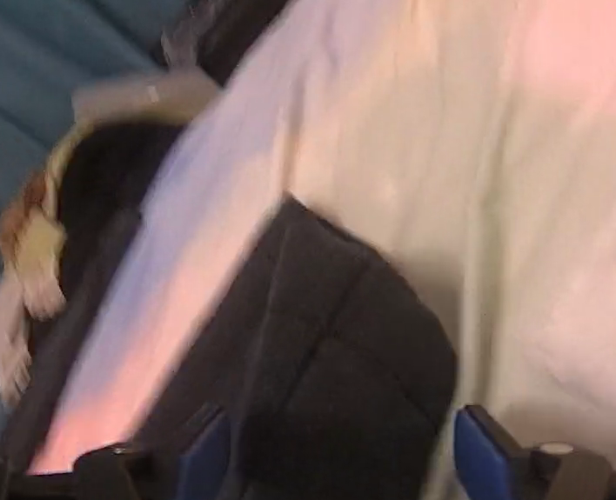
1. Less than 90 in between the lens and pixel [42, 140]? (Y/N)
Y
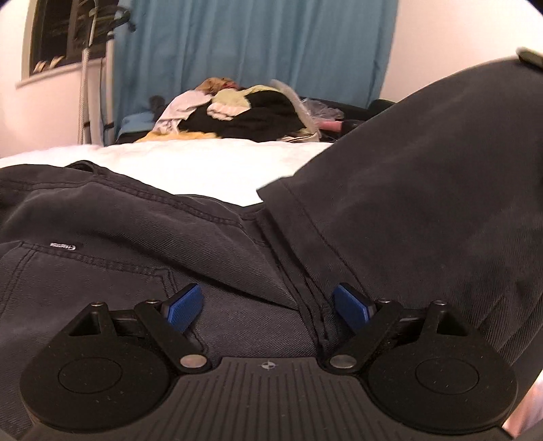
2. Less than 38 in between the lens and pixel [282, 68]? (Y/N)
N
